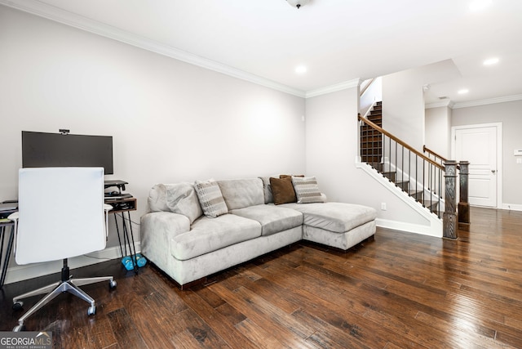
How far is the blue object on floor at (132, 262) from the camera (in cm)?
265.6
